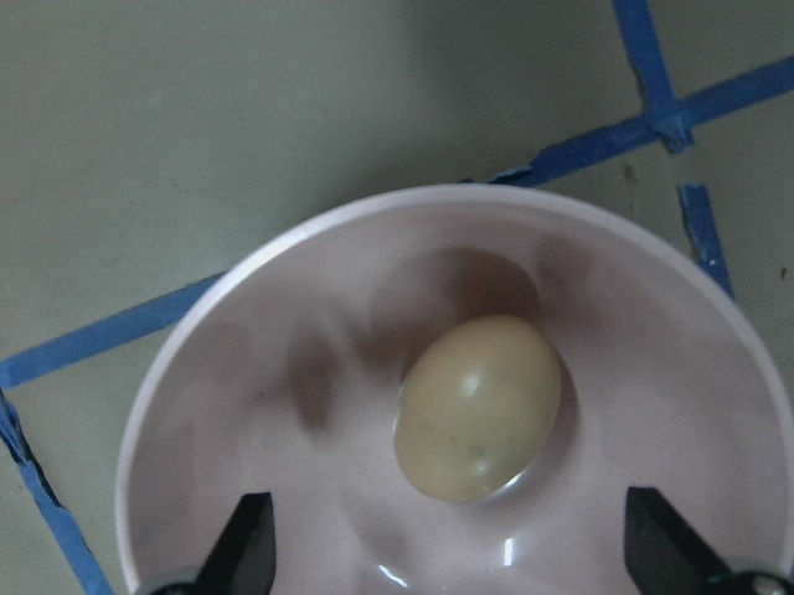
Find the depth of the egg.
Approx. 154 millimetres.
Seen from my wrist camera, is the egg above or below my line, and how far?
Up by 33 millimetres.
What's the lateral misalignment of the egg relative to the jaws?
Right by 9 millimetres.
